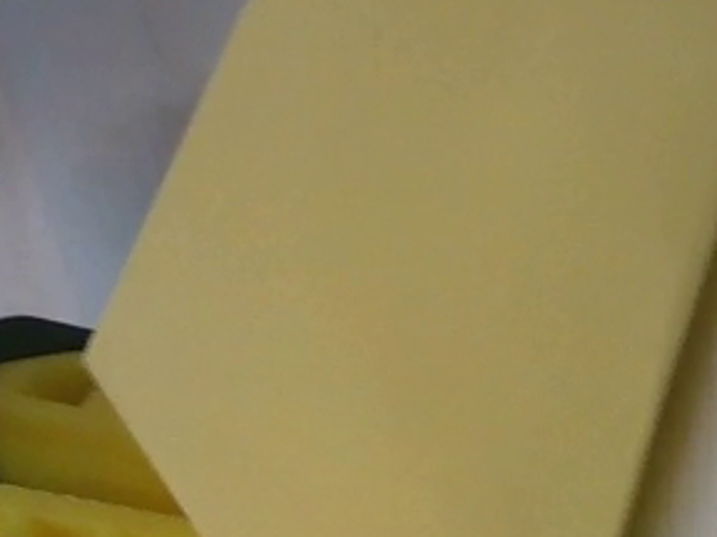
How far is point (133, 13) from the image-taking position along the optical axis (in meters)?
0.168

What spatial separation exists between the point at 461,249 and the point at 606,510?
28mm

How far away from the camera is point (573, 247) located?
84 mm

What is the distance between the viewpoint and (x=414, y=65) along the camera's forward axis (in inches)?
3.67

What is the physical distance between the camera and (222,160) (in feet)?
0.358

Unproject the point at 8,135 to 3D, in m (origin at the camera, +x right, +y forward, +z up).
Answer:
(-0.086, 0.262, 0.032)

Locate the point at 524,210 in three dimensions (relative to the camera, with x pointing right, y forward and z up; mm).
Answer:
(15, 87, 5)

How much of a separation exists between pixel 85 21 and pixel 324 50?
101 mm

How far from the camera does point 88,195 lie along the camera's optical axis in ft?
0.722

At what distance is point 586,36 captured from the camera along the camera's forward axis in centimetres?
7.9

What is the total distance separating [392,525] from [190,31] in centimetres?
8.3

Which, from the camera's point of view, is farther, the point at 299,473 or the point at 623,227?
the point at 299,473

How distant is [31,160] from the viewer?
251 millimetres

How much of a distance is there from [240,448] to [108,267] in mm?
122

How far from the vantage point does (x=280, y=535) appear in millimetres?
109

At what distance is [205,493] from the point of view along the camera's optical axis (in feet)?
0.373

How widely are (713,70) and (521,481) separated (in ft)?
0.144

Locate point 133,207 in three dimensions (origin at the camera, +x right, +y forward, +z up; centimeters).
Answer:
(-4.2, 19.7, 1.1)
